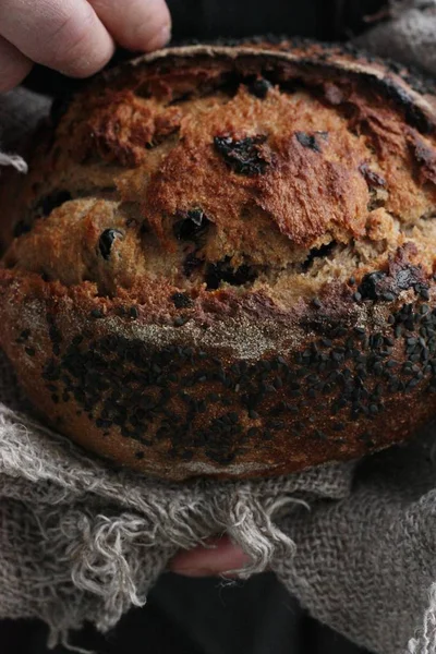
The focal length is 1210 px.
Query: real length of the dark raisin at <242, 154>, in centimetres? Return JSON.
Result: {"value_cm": 2.0}
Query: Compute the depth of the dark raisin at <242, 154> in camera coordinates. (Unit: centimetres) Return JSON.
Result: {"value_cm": 41.5}
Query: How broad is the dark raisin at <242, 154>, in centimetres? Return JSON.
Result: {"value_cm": 1.3}
